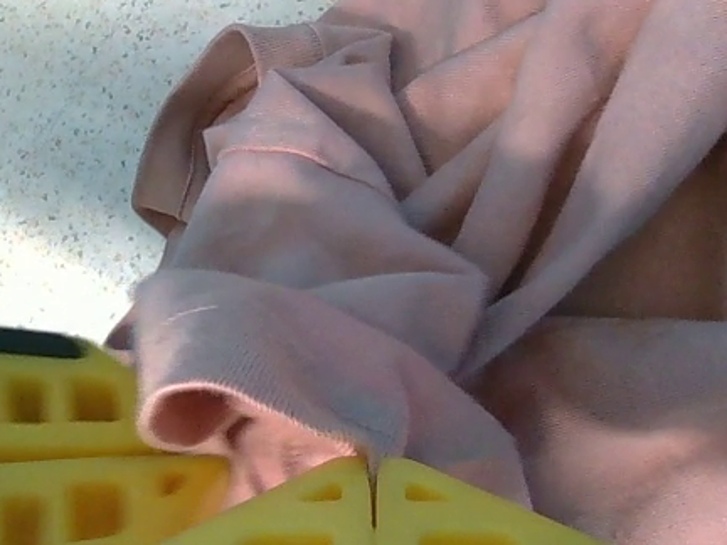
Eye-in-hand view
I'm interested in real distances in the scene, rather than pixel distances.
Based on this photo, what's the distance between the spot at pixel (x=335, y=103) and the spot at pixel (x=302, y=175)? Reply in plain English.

From the spot at pixel (x=335, y=103) to the spot at pixel (x=302, y=175) it is 31 mm.

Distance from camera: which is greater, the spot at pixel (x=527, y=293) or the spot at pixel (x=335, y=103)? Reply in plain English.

Comparing the spot at pixel (x=335, y=103) and the spot at pixel (x=527, y=293), the more distant object is the spot at pixel (x=335, y=103).

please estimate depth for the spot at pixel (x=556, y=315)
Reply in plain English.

The scene depth at the spot at pixel (x=556, y=315) is 165 mm.

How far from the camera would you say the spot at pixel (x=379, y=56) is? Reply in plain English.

From where the picture was taken, the spot at pixel (x=379, y=56) is about 195 mm away.

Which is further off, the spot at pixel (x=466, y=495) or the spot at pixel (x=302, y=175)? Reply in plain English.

Between the spot at pixel (x=466, y=495) and the spot at pixel (x=302, y=175), the one lying at greater depth is the spot at pixel (x=302, y=175).

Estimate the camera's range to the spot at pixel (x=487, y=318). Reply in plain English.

The camera sees the spot at pixel (x=487, y=318) at a depth of 154 mm.

